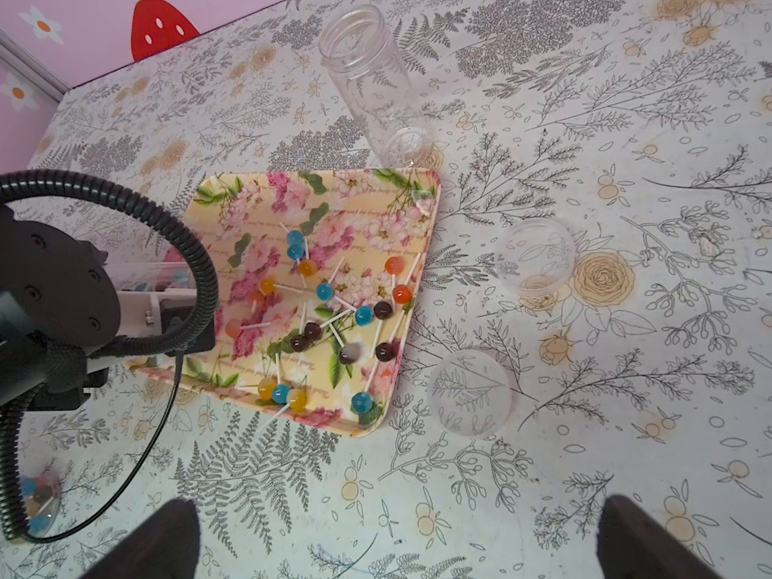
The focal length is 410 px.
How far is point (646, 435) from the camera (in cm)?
23.9
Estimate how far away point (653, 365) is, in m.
0.252
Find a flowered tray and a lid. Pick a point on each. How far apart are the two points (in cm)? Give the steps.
Flowered tray: pixel (362, 214), depth: about 38.1 cm
Lid: pixel (469, 391), depth: about 28.6 cm
Gap in the image plane: about 15.4 cm
Depth gap = 38.1 - 28.6 = 9.5 cm
Total distance = sqrt(gap in the image plane^2 + depth gap^2) = sqrt(15.4^2 + 9.5^2) = 18.1 cm
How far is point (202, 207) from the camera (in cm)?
47.5
